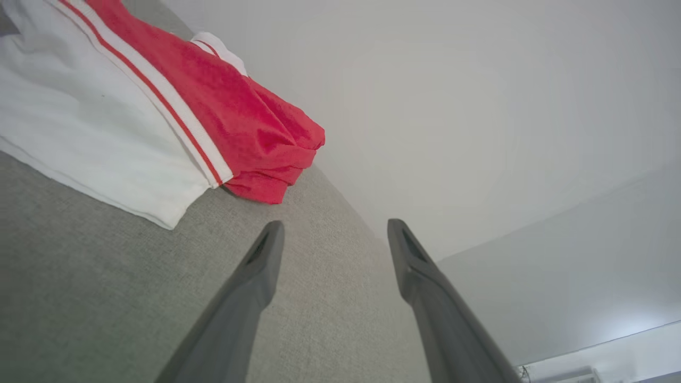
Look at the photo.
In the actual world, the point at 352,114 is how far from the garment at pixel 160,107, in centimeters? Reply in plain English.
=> Straight-line distance, the point at 352,114 to the garment at pixel 160,107: 41.3 cm.
